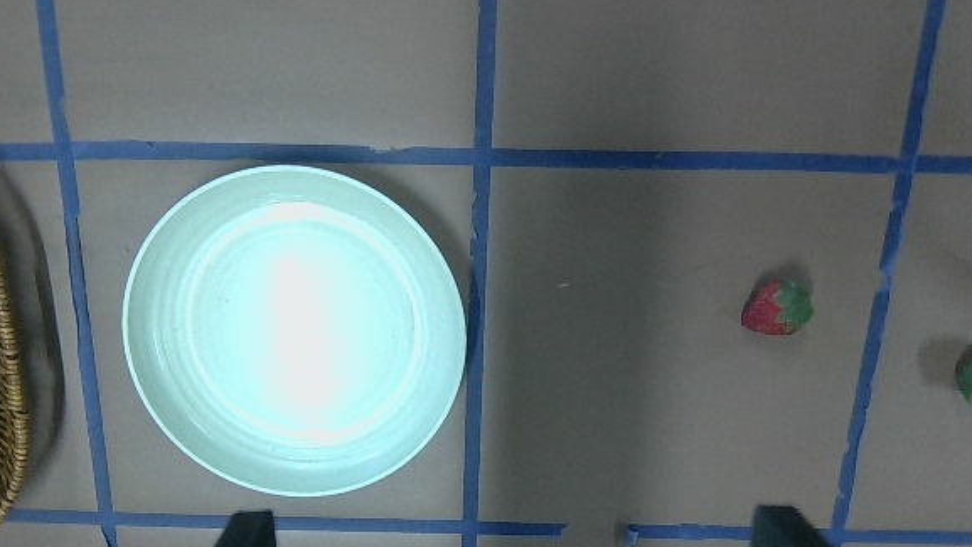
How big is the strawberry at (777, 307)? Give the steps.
Real span ~ 3.0 cm
Opposite edges: (777, 280), (777, 334)
Span in pixels = 334 - 280 = 54 px
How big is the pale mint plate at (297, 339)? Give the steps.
Real span ~ 19.7 cm
Opposite edges: (171, 209), (415, 453)
Span in pixels = sqrt((415 - 171)**2 + (453 - 209)**2) = 345 px
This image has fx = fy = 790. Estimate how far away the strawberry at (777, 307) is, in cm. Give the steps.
Depth = focal length * real span / span in pixels = 790 * 3.0 / 54 = 43.9 cm
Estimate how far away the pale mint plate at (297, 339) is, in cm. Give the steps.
Depth = focal length * real span / span in pixels = 790 * 19.7 / 345 = 45.1 cm
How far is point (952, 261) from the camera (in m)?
0.46
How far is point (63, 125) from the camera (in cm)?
44.3
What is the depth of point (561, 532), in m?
0.51
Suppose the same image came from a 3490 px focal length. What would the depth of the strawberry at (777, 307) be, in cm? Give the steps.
Depth = focal length * real span / span in pixels = 3490 * 3.0 / 54 = 193.9 cm
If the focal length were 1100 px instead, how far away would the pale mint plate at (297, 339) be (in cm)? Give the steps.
Depth = focal length * real span / span in pixels = 1100 * 19.7 / 345 = 62.8 cm
